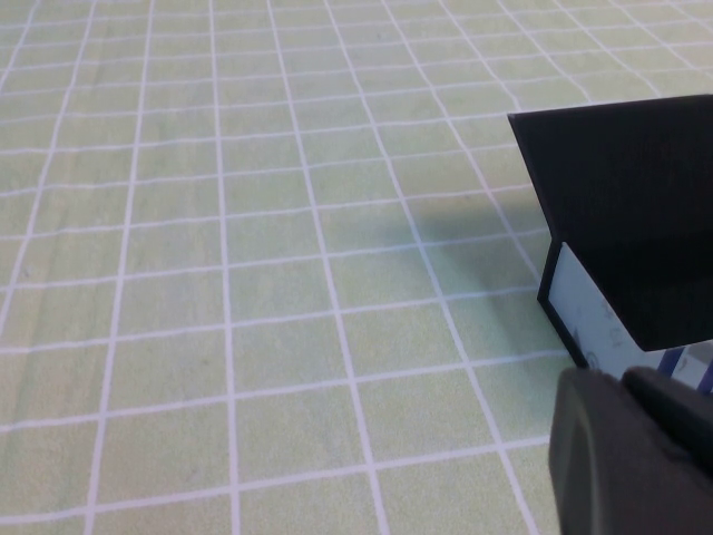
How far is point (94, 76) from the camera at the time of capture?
50.7 cm

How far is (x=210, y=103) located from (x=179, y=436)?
27.4 cm

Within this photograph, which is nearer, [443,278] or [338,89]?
[443,278]

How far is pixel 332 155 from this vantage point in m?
0.42

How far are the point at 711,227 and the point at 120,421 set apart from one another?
0.852 feet

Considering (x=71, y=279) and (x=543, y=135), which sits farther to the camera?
(x=71, y=279)

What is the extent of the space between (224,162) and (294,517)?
0.792ft

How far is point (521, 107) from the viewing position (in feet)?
1.50

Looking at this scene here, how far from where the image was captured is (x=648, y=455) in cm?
8.3

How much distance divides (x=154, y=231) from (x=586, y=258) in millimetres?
226

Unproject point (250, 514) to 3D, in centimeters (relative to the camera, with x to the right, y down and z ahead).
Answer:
(-3.8, 8.8, 24.9)

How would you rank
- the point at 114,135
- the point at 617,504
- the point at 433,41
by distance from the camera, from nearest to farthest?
the point at 617,504
the point at 114,135
the point at 433,41

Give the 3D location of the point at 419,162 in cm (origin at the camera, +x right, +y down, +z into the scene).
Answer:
(4.2, -7.1, 41.5)

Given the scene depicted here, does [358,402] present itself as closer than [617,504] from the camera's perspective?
No

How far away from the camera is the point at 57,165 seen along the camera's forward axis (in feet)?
1.38

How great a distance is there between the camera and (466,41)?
0.54 meters

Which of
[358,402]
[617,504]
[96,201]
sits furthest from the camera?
[96,201]

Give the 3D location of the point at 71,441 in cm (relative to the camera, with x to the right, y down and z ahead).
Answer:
(-11.3, 6.7, 27.4)

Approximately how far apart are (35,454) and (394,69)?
36.2 centimetres

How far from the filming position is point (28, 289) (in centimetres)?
33.9

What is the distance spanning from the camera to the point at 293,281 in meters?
0.34

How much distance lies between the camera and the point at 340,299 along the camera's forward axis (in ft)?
1.08

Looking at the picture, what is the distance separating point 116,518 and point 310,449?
0.07 metres
